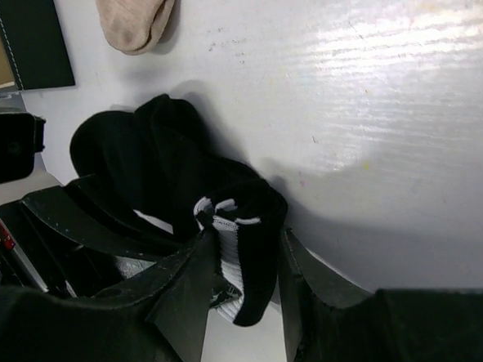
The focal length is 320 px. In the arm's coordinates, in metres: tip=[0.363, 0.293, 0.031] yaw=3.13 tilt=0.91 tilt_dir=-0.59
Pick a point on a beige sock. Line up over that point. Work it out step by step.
Beige sock: at (133, 24)
Where the gripper would land: (274, 221)
Offset right in the image ≈ -0.095 m
Offset up in the image ≈ 0.092 m
Image right, in the arm's axes = (cos(yaw), sin(yaw)) = (cos(3.13), sin(3.13)) = (-1.000, 0.012)
Image up, in the arm's axes = (-sin(yaw), cos(yaw)) = (-0.012, -1.000)
Move = offset right × image right + offset up × image up = -0.095 × (-1.000, 0.012) + 0.092 × (-0.012, -1.000) = (0.094, -0.093) m
New position = tip + move = (0.363, 0.293) + (0.094, -0.093) = (0.457, 0.200) m
Length of the move = √(0.094² + (-0.093)²) = 0.132 m
Lined up before the move (within 0.02 m)? 0.132 ≥ 0.02, so no
